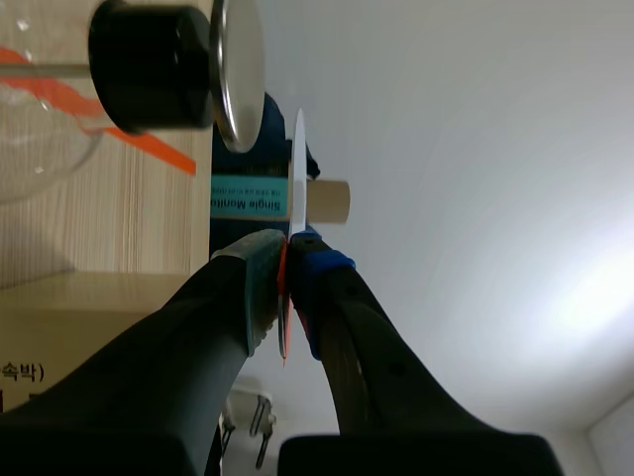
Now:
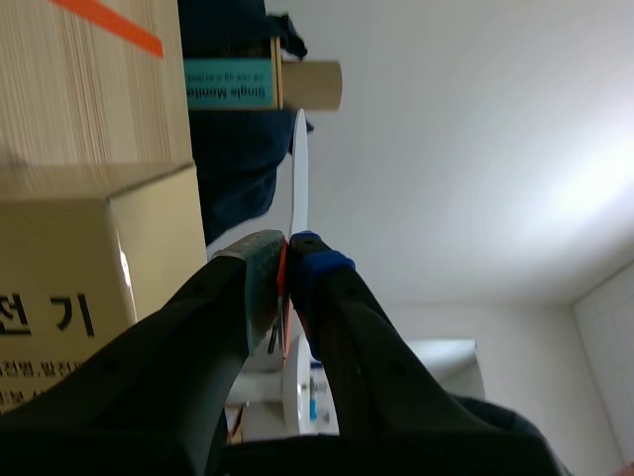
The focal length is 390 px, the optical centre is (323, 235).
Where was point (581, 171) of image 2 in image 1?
[579, 286]
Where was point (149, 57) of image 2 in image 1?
[184, 176]
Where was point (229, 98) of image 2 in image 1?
[247, 209]
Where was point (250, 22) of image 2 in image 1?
[272, 147]
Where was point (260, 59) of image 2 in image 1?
[278, 178]
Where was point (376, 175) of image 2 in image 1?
[379, 280]
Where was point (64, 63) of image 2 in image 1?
[119, 186]
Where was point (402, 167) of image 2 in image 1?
[404, 274]
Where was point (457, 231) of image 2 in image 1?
[459, 341]
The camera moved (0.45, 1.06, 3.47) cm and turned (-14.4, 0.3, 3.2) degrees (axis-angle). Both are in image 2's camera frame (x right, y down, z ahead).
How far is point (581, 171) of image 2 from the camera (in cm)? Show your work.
Same point in image 1: (579, 286)
Lens distortion: small
Corrected for the turn = (579, 286) rotated by (14.4, -0.3, -3.2) degrees = (577, 173)
Disparity in x = 577 - 581 = -4 px, too small to triangulate
Depth ≈ 146.2 cm
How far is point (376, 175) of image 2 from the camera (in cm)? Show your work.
Same point in image 1: (379, 280)
Lens distortion: small
Corrected for the turn = (379, 280) rotated by (14.4, -0.3, -3.2) degrees = (377, 178)
Disparity in y = 178 - 175 = 3 px, too small to triangulate
Depth ≈ 150.6 cm
